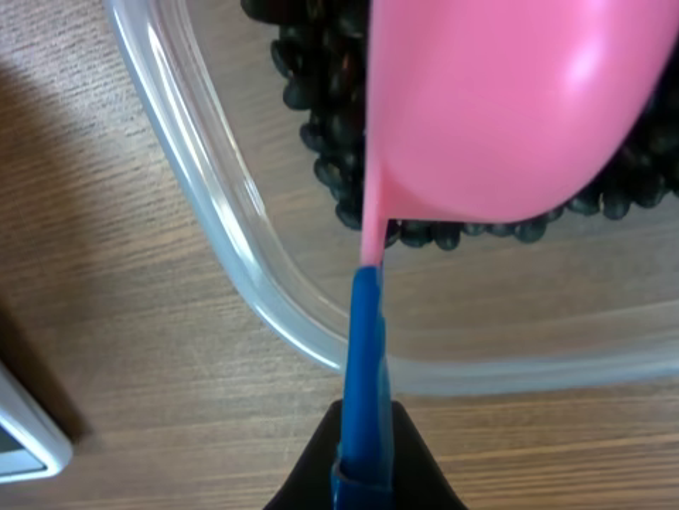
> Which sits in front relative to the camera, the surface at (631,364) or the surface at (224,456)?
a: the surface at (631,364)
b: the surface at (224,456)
a
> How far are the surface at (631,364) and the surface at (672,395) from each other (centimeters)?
2.2 centimetres
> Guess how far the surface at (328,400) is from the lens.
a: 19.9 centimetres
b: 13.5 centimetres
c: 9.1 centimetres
a
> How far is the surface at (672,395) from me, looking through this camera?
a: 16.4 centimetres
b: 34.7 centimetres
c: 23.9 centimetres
a
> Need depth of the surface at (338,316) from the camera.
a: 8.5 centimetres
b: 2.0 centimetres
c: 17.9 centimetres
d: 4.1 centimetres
c
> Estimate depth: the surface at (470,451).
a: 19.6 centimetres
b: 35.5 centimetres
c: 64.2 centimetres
a
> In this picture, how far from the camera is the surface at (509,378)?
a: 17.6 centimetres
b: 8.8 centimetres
a
